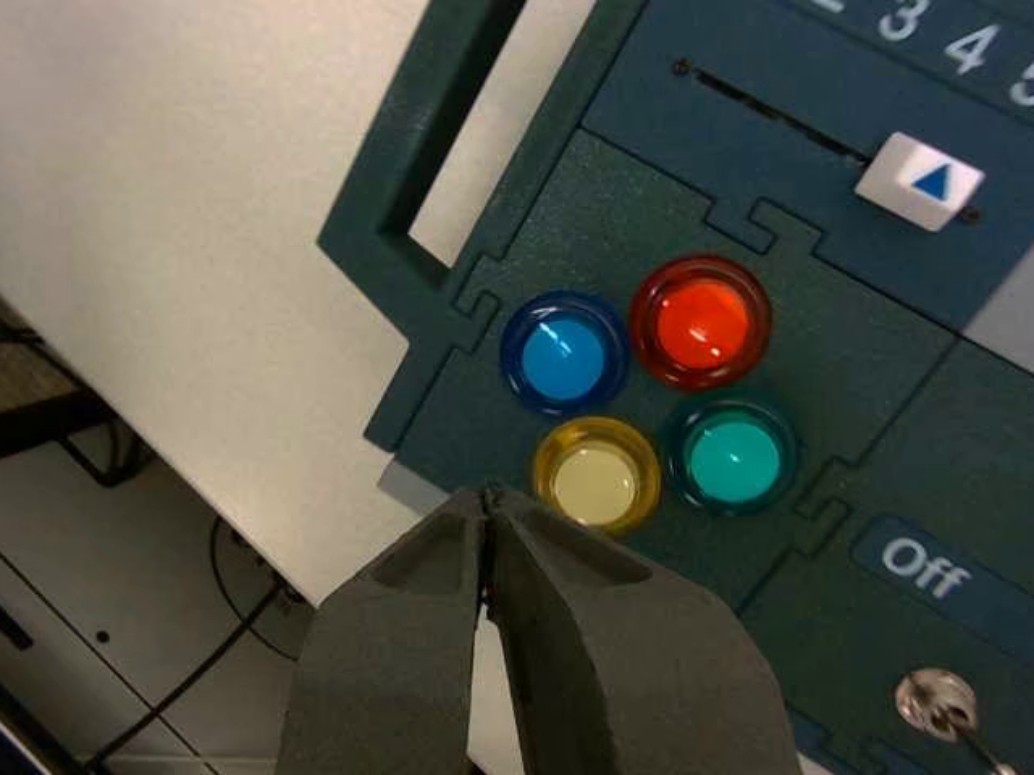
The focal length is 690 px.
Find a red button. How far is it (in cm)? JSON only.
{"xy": [703, 320], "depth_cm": 15.9}
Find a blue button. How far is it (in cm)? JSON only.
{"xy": [563, 354], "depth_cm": 16.9}
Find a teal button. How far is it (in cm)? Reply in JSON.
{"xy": [734, 457], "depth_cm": 16.2}
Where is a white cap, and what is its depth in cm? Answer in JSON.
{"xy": [920, 180], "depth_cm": 13.6}
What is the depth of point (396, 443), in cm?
19.2
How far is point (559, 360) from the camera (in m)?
0.169
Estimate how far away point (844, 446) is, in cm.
16.3
